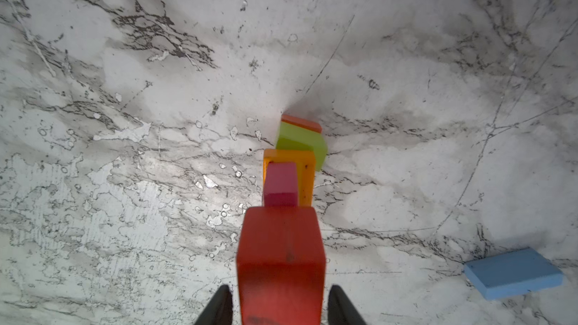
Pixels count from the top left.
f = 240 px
Should the photographer's focus distance for the light blue flat block at x=513, y=272 be set nearer or farther compared with that for the red block at x=280, y=283?
(a) farther (b) nearer
-> a
Shifting my gaze from the red block at x=280, y=283 to the light blue flat block at x=513, y=272 in this shot, do my eyes move left or right?
(a) right (b) left
-> a
If the light blue flat block at x=513, y=272 and the red block at x=280, y=283 were accidentally swapped, on which side of the red block at x=280, y=283 would the light blue flat block at x=513, y=272 then be, right or left?
(a) left (b) right
-> a
